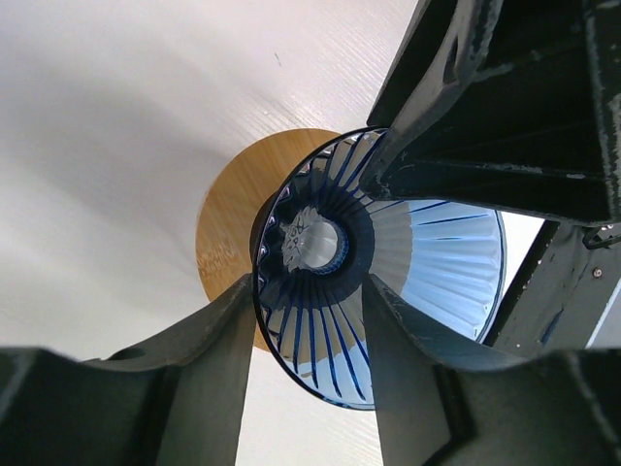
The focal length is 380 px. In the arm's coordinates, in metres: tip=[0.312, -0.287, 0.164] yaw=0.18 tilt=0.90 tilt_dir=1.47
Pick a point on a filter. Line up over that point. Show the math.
Filter: pixel (322, 235)
Spot straight below the gripper: (247, 254)
Error right in the image ≈ 0.020 m
Error up in the image ≈ 0.017 m
Image right, in the arm's axes = (cos(yaw), sin(yaw)) = (cos(0.18), sin(0.18)) = (0.984, 0.179)
Image up, in the arm's axes = (-sin(yaw), cos(yaw)) = (-0.179, 0.984)
Move = error right × image right + error up × image up = 0.020 × (0.984, 0.179) + 0.017 × (-0.179, 0.984) = (0.017, 0.020) m
New position = tip + move = (0.312, -0.287) + (0.017, 0.020) = (0.329, -0.267) m
Distance to move = √(0.017² + 0.020²) = 0.026 m
Lined up before moving (within 0.02 m)? 0.026 ≥ 0.02, so no
